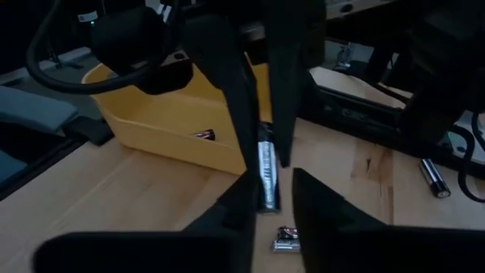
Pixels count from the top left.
Prompt: State the position of the black-and-silver battery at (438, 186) relative to the fingertips of the gripper as x, y, z values in mm, with the camera axes being x right, y down, z forward.
Response: [202, 36, 160]

